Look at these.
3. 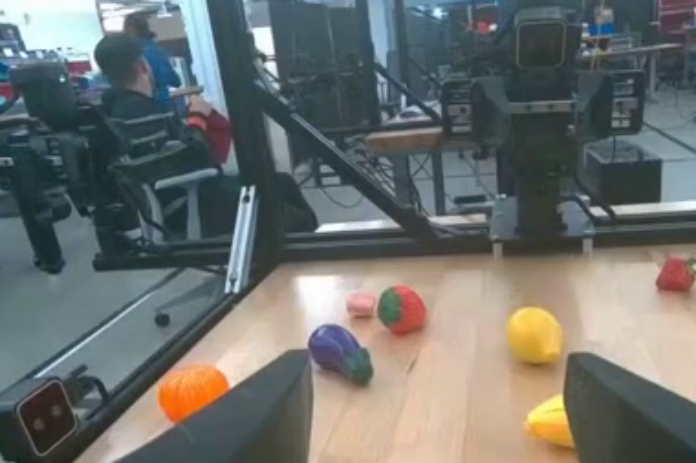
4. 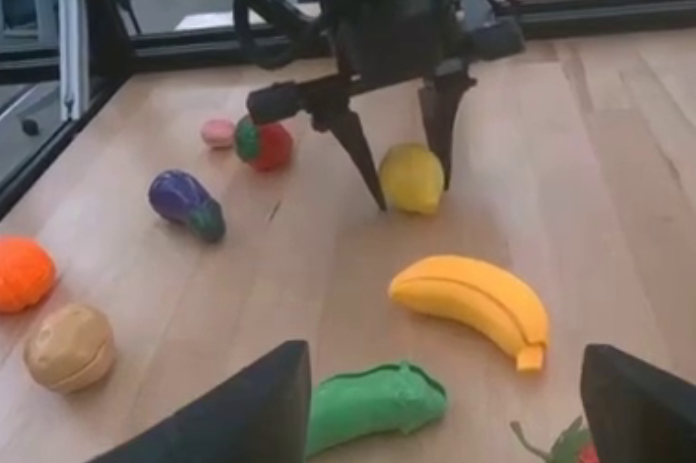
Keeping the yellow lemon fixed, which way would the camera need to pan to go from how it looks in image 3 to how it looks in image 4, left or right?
right
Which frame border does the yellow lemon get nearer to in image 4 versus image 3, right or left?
left
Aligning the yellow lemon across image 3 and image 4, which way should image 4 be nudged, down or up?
down
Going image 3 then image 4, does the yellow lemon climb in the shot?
yes
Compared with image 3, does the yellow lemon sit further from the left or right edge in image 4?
right
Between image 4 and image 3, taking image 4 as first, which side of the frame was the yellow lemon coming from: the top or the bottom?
the top
